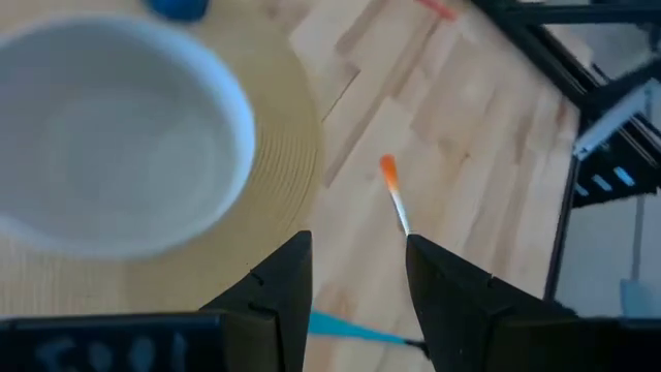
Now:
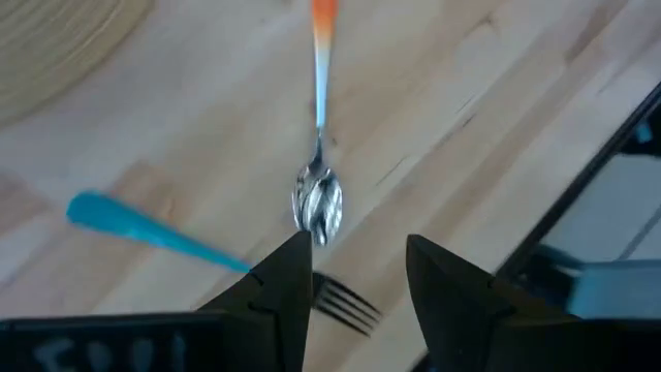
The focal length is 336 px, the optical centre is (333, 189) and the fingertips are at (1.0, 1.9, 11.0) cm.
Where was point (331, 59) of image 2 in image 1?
[402, 199]
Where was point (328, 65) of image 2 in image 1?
[402, 202]
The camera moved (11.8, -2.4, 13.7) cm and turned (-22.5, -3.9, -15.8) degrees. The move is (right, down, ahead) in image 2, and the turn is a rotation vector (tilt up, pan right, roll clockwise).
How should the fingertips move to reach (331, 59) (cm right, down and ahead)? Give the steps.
In image 1: (402, 199)
Lens distortion: small
With the camera's turn undone = (402, 199) rotated by (22.5, 3.9, 15.8) degrees = (444, 86)
Disparity in x = 444 - 331 = 113 px
Pixels from centre = 444 - 333 = 111 px
Depth = (focal length * move right - pixels from centre * move ahead) / disparity = (336 * 11.8 - 111 * 13.7) / 113 = (3964.8 - 1520.7) / 113 = 2444.1 / 113 = 21.6 cm
Right of the camera = (x - centre x) * depth / focal length = (331 - 333) * 21.6 / 336 = -0.1 cm
Down from the camera = (y - centre y) * depth / focal length = (59 - 189) * 21.6 / 336 = -8.4 cm
Offset = (right, down, depth) - fingertips = (-0.1, -8.4, 21.6) - (1.0, 1.9, 11.0) = (-1.1, -10.3, 10.6) cm
Would closing now pinch that exact spot? no
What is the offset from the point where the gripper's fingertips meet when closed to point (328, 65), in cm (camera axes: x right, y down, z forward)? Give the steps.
In image 1: (402, 202)
Lens distortion: small
With the camera's turn undone = (402, 202) rotated by (22.5, 3.9, 15.8) degrees = (443, 89)
Disparity in x = 443 - 328 = 115 px
Pixels from centre = 443 - 333 = 110 px
Depth = (focal length * move right - pixels from centre * move ahead) / disparity = (336 * 11.8 - 110 * 13.7) / 115 = (3964.8 - 1507) / 115 = 2457.8 / 115 = 21.4 cm
Right of the camera = (x - centre x) * depth / focal length = (328 - 333) * 21.4 / 336 = -0.3 cm
Down from the camera = (y - centre y) * depth / focal length = (65 - 189) * 21.4 / 336 = -7.9 cm
Offset = (right, down, depth) - fingertips = (-0.3, -7.9, 21.4) - (1.0, 1.9, 11.0) = (-1.3, -9.8, 10.4) cm
Would closing now pinch that exact spot? no
